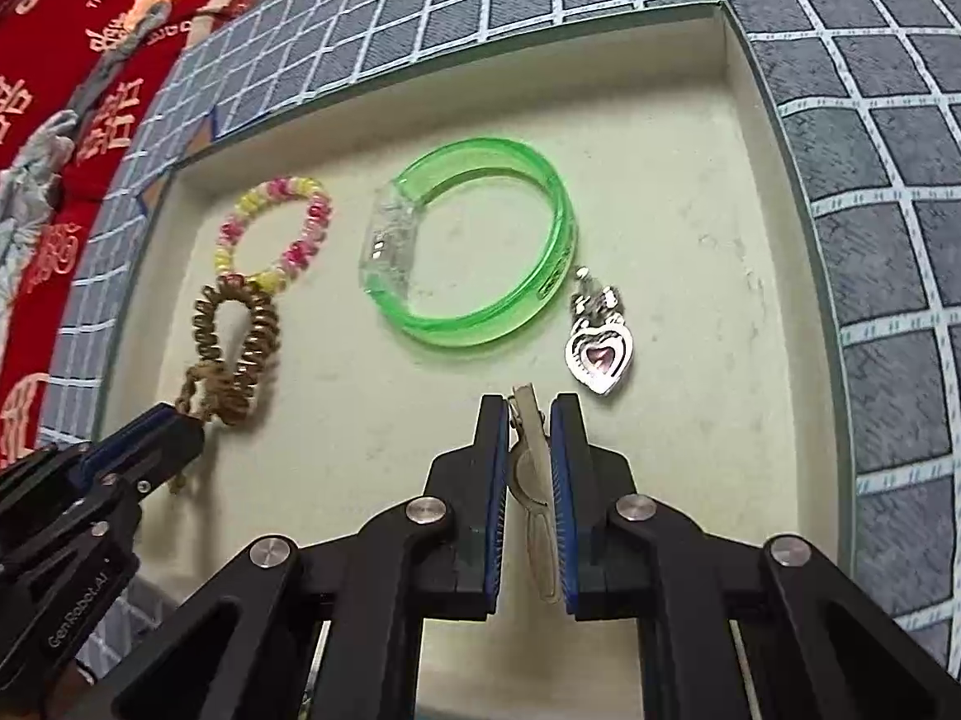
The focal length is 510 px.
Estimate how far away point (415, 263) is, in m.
0.180
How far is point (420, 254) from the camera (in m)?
0.181
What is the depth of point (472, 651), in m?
0.120
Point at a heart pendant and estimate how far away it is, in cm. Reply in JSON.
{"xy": [600, 352], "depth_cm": 14.1}
